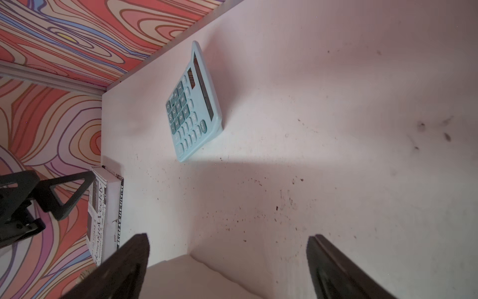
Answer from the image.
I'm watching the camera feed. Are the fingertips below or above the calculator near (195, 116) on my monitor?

Below

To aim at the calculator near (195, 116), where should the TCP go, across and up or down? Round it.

Left: 6 centimeters and up: 2 centimeters

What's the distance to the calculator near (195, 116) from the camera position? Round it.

25 centimeters

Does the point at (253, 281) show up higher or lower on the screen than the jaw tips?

Lower

